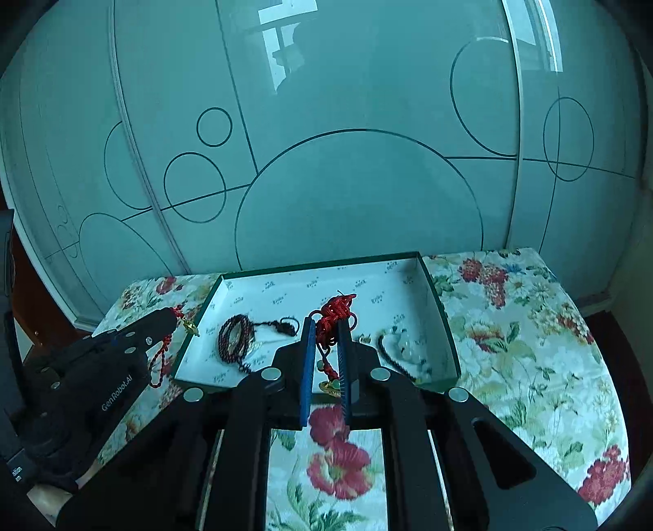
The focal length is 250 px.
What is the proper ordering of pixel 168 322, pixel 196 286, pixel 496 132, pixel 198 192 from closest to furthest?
pixel 168 322
pixel 496 132
pixel 198 192
pixel 196 286

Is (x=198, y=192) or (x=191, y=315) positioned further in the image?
(x=198, y=192)

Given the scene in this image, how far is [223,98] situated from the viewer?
1.046 ft

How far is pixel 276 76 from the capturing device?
0.298m

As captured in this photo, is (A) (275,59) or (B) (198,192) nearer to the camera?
(A) (275,59)

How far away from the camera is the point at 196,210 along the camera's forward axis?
1.477ft

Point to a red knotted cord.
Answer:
[336,311]

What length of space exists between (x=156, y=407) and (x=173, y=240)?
37.6cm

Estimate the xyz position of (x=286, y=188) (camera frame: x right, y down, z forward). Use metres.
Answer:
(-0.068, -0.126, 0.411)

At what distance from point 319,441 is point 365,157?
0.385 m

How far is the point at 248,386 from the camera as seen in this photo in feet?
0.232

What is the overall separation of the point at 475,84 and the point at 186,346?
0.577 meters

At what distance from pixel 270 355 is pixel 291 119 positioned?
0.342 meters

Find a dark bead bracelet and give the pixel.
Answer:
(234, 338)

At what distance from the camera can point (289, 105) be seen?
327mm

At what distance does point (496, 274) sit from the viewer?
0.337 meters

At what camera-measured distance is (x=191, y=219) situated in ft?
1.520

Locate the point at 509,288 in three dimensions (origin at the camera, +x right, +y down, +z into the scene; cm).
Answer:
(27.7, 3.8, 30.7)

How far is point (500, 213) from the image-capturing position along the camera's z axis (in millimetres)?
390
